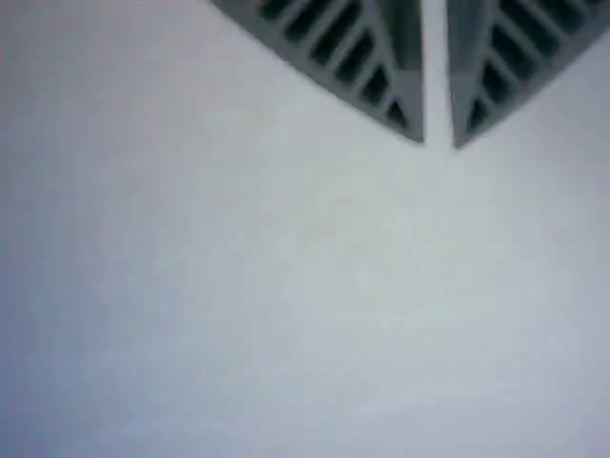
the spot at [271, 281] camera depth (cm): 17.7
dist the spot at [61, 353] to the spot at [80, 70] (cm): 13.8
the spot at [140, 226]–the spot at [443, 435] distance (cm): 14.3
